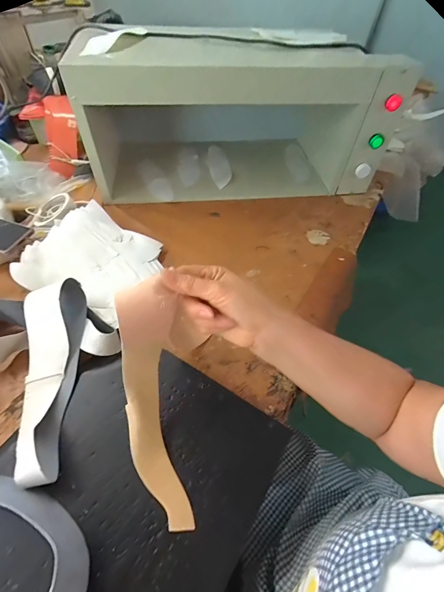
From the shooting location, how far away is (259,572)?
372 millimetres

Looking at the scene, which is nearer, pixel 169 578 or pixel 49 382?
pixel 169 578

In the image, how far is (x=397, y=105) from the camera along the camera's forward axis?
602 mm

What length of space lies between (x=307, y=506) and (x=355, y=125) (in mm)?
723

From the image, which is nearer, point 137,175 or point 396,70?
point 396,70

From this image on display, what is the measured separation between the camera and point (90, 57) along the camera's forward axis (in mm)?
522

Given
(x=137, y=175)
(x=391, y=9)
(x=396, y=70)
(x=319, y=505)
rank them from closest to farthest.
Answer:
(x=319, y=505) → (x=396, y=70) → (x=137, y=175) → (x=391, y=9)

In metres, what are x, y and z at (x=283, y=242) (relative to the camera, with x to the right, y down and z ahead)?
(0.138, -0.121, 0.668)

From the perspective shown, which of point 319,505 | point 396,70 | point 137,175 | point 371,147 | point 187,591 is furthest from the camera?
point 137,175

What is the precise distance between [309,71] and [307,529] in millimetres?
644

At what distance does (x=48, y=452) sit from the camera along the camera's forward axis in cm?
37.0

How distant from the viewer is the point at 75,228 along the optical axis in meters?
0.589

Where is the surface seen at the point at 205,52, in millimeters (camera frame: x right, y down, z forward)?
(-35, -510, 617)

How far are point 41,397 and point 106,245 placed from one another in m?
0.304

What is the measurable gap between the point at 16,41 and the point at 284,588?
1501mm

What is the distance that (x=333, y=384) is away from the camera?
335 mm

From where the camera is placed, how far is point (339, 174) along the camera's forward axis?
0.751 m

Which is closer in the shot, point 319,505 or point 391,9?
point 319,505

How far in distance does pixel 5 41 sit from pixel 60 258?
910mm

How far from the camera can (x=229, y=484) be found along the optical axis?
36.4cm

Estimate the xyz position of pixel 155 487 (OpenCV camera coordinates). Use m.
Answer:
(-0.080, 0.230, 0.355)

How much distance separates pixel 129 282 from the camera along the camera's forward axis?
1.786 ft

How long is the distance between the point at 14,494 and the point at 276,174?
0.818 metres
